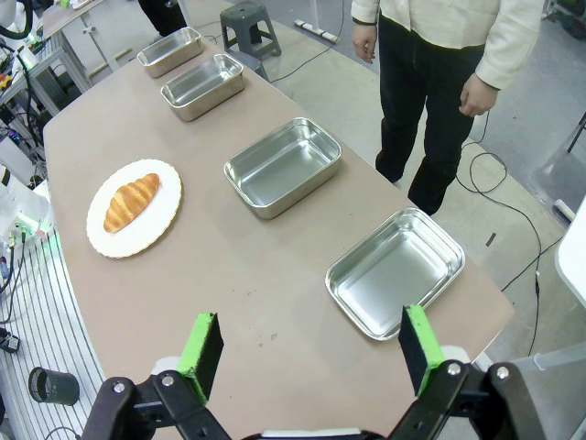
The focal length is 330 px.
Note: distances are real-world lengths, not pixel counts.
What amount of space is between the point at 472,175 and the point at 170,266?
1.598 m

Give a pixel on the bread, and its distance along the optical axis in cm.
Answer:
(132, 203), 57.3 cm

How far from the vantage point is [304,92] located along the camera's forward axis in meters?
2.083

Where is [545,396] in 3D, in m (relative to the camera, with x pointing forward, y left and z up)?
(1.014, -1.115, -0.750)

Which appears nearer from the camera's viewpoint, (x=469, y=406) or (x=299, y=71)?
(x=469, y=406)

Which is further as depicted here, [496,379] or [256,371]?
[256,371]

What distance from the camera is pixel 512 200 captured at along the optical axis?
1474 mm

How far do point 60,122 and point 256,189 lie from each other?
0.750 m

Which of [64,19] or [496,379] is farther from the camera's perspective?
[64,19]

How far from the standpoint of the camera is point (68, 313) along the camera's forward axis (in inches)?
26.98

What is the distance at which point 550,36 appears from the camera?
219.5cm

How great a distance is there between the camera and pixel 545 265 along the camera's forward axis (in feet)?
4.223

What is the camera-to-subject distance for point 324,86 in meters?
2.084

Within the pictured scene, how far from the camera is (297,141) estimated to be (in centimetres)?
61.5

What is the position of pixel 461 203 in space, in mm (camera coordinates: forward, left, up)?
(1512, -845, 120)

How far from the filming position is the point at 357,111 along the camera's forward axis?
1928mm

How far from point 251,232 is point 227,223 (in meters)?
0.048

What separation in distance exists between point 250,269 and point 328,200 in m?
0.176
